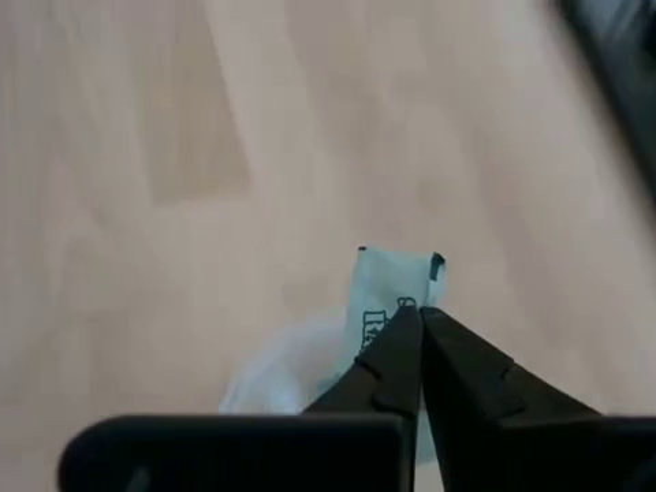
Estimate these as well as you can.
**Question:** Estimate the camera's range to the spot at pixel [43, 239]. [centimeters]
**Answer:** 20

**Question:** How far is the spot at pixel [548, 86] from where the picture was taken, in centimeters?
**Answer:** 33

**Question:** What's the camera depth reading for the spot at pixel [190, 261], in centimeters?
**Answer:** 21

**Question:** does the spot at pixel [599, 84] exceed 20 centimeters in distance from the camera
True or false?
**Answer:** true

**Question:** I'd like to know how much farther the spot at pixel [625, 138] is than the spot at pixel [238, 185] from where the camera is. [centimeters]
**Answer:** 11

**Question:** Compute the depth of the spot at pixel [275, 272] in camera coordinates. [centimeters]
**Answer:** 22

**Question:** how far between the spot at pixel [190, 261] and the spot at pixel [625, 138]
[centimeters]
**Answer:** 34

**Question:** Using depth, how far is the spot at pixel [275, 272] from the spot at pixel [43, 239], in centimeters?
**Answer:** 10

